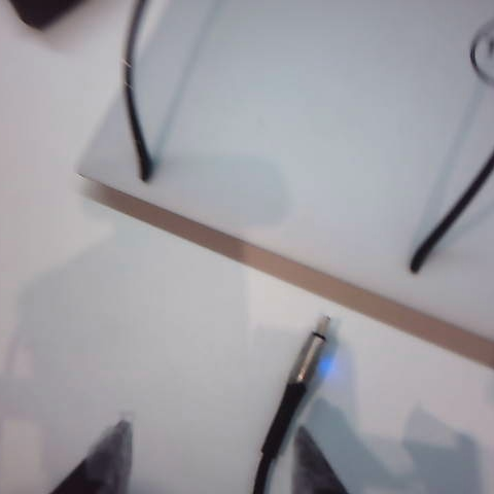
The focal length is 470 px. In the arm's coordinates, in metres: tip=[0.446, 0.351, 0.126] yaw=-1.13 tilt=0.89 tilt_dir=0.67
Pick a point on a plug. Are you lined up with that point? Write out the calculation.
Plug: pixel (309, 355)
Spot straight below the gripper: (290, 414)
Error right in the picture ≈ 0.006 m
Error up in the picture ≈ 0.020 m
Picture right, in the arm's axes = (cos(yaw), sin(yaw)) = (cos(-1.13), sin(-1.13)) = (0.427, -0.904)
Picture up, in the arm's axes = (-sin(yaw), cos(yaw)) = (0.904, 0.427)
Move = error right · picture right + error up · picture up = 0.006 · (0.427, -0.904) + 0.020 · (0.904, 0.427) = (0.021, 0.003) m
Target = tip + move = (0.446, 0.351) + (0.021, 0.003) = (0.467, 0.354) m
Length of the move = √(0.021² + 0.003²) = 0.021 m
Lined up (within 0.02 m)? 0.021 ≥ 0.02, so no
